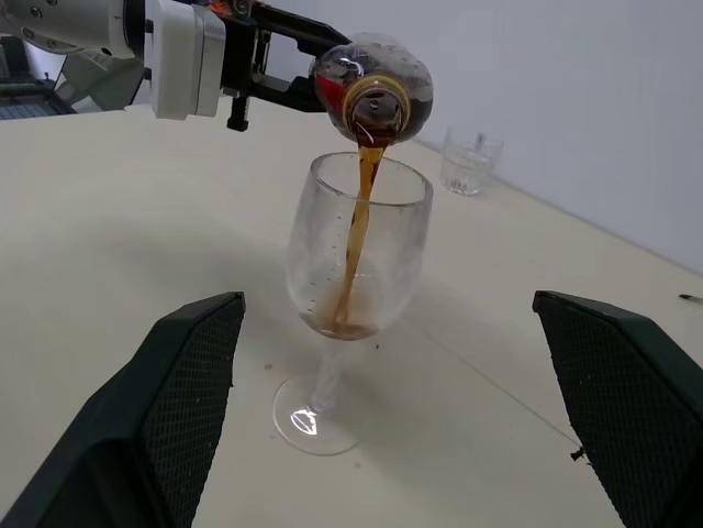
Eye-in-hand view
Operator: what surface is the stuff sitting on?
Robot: A cream-white tabletop
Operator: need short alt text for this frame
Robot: Robot arm pouring brown liquid into a glass
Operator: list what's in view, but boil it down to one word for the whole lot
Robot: Drinkware
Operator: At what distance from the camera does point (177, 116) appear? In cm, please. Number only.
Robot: 21.6
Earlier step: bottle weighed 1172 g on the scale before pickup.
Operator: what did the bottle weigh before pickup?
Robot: It weighed 1172 g before pickup.
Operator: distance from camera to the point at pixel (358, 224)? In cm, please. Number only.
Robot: 18.4
